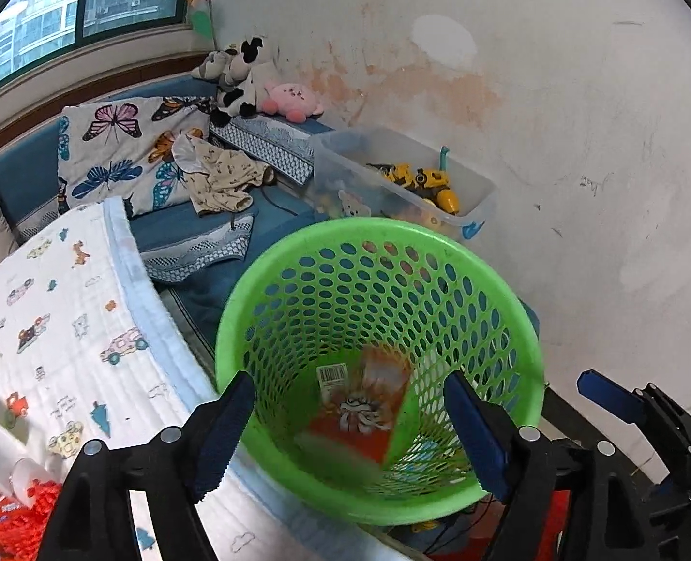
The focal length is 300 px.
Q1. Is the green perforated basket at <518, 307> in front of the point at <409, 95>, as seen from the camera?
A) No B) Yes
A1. B

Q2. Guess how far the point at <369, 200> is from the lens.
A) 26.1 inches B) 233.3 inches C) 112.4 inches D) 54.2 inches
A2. A

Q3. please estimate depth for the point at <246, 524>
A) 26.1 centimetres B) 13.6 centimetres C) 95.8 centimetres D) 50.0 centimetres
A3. B

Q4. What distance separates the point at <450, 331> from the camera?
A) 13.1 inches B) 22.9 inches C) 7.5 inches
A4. A

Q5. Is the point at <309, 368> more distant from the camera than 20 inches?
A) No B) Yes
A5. A

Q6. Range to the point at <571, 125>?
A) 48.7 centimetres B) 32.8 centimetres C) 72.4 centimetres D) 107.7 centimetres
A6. A

